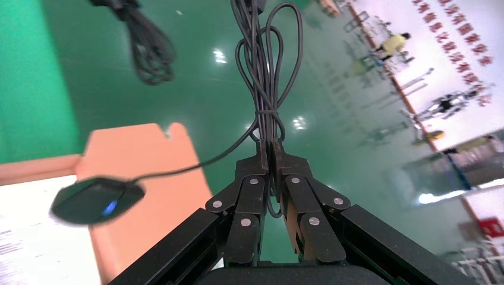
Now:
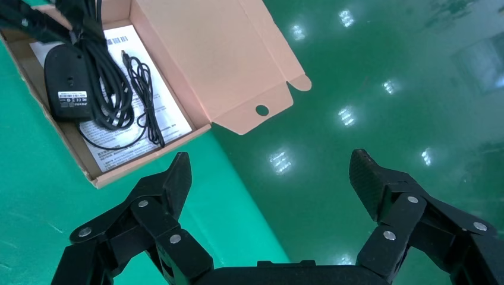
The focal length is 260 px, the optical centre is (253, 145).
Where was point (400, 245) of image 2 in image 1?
on the gripper
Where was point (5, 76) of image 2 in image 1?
out of view
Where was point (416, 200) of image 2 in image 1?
on the gripper
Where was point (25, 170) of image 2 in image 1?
out of view
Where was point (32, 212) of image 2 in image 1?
out of view
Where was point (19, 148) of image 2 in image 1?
out of view
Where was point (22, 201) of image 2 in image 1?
out of view
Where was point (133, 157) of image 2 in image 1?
out of view
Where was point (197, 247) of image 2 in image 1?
on the gripper
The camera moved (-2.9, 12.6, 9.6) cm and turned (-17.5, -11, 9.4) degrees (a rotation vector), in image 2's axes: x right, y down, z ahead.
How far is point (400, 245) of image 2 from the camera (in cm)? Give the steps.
Match in image 1: it moves with the camera, so can't triangulate
Depth by eye ≈ 7.8 cm
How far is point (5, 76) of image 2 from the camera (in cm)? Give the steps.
Match in image 1: out of view, so can't triangulate
Depth by eye ≈ 33.9 cm
